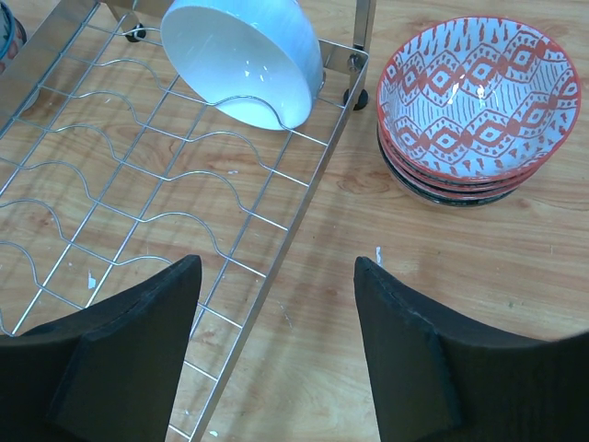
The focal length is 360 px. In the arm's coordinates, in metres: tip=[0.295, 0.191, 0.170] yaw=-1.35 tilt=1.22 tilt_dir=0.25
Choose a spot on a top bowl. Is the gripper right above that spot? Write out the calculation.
Top bowl: at (479, 94)
Spot straight below the gripper: (299, 307)
Gap right in the image ≈ 0.142 m
Gap up in the image ≈ 0.147 m
Image right, in the arm's axes = (cos(yaw), sin(yaw)) = (cos(-1.35), sin(-1.35)) = (0.219, -0.976)
Image up, in the arm's axes = (-sin(yaw), cos(yaw)) = (0.976, 0.219)
Move = gap right × image right + gap up × image up = 0.142 × (0.219, -0.976) + 0.147 × (0.976, 0.219) = (0.175, -0.106) m
Target = tip + move = (0.295, 0.191) + (0.175, -0.106) = (0.470, 0.085) m
Distance to move = √(0.175² + (-0.106)²) = 0.205 m
Lined up (within 0.02 m)? 0.205 ≥ 0.02, so no
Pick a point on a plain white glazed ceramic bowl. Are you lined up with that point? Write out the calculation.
Plain white glazed ceramic bowl: at (232, 48)
Spot straight below the gripper: (299, 307)
Gap right in the image ≈ -0.046 m
Gap up in the image ≈ 0.188 m
Image right, in the arm's axes = (cos(yaw), sin(yaw)) = (cos(-1.35), sin(-1.35)) = (0.219, -0.976)
Image up, in the arm's axes = (-sin(yaw), cos(yaw)) = (0.976, 0.219)
Move = gap right × image right + gap up × image up = -0.046 × (0.219, -0.976) + 0.188 × (0.976, 0.219) = (0.173, 0.086) m
Target = tip + move = (0.295, 0.191) + (0.173, 0.086) = (0.468, 0.277) m
Distance to move = √(0.173² + 0.086²) = 0.193 m
Lined up (within 0.02 m)? 0.193 ≥ 0.02, so no
